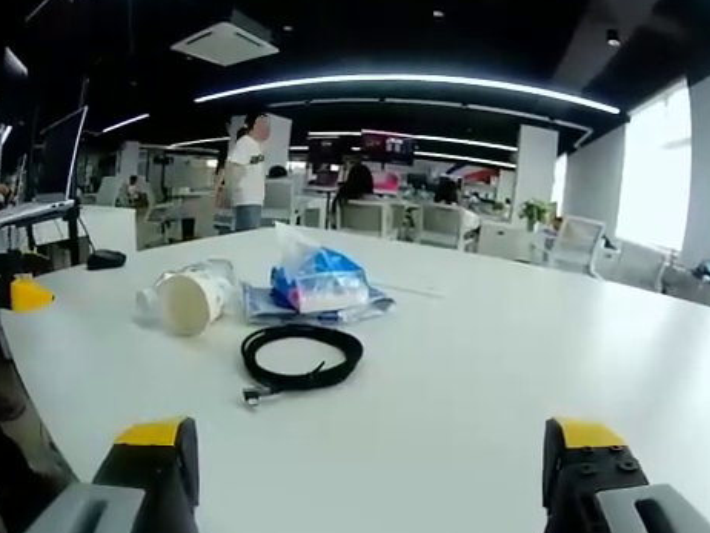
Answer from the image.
Input: Depth-wise, which is further back, the spot at pixel (154,241) or the spot at pixel (214,254)?
Output: The spot at pixel (154,241)
Input: Depth-wise, which is further back, the spot at pixel (186,34) or the spot at pixel (291,39)?
Output: The spot at pixel (291,39)
Input: Depth-wise, which is further back, the spot at pixel (466,56) or the spot at pixel (294,57)?
Output: The spot at pixel (294,57)
Input: How far back from the lens is the spot at pixel (583,294)?
Output: Approximately 0.72 meters
Input: What's the distance between the spot at pixel (583,294) and the spot at pixel (291,39)?
Output: Approximately 4.36 meters
Input: Tell me how far it is between the spot at pixel (214,254) and the spot at pixel (186,34).
Output: Approximately 4.02 meters
Input: Work out how far the spot at pixel (466,56) is from the spot at pixel (294,57).
Output: Approximately 2.42 meters
